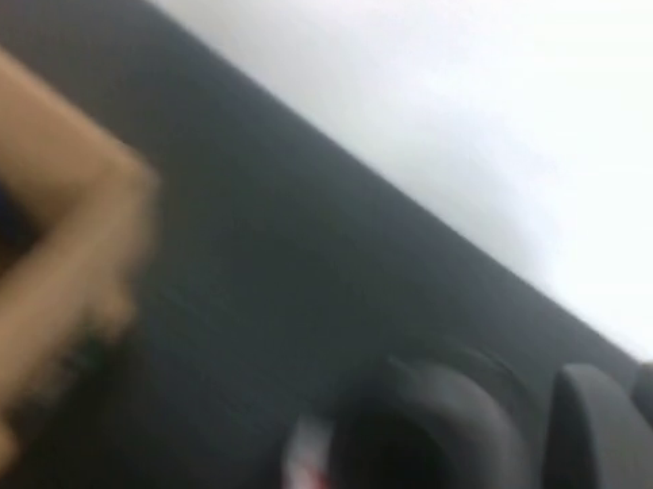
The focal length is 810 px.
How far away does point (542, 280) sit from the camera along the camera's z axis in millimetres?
431

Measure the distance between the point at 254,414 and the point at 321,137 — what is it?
6.12 inches

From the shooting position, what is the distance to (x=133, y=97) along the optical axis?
41.5 cm

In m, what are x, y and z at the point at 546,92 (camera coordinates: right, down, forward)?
(0.093, -0.064, 0.349)

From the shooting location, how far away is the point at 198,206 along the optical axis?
0.40m

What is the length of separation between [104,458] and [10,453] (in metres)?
0.04

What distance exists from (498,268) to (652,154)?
110 millimetres

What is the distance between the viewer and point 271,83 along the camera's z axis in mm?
439

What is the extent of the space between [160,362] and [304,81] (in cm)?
16.7

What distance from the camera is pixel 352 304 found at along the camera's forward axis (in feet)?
1.30

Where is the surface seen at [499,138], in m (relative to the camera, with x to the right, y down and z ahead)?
(0.081, -0.049, 0.384)

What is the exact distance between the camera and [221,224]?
397mm

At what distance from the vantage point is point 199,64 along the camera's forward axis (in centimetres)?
43.4

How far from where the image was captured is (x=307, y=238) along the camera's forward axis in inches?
16.01

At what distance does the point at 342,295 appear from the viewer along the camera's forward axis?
1.305 ft

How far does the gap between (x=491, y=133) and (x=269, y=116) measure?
4.65 inches

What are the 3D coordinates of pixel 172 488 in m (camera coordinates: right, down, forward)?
(-0.065, 0.103, 0.340)

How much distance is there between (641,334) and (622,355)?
0.048 ft
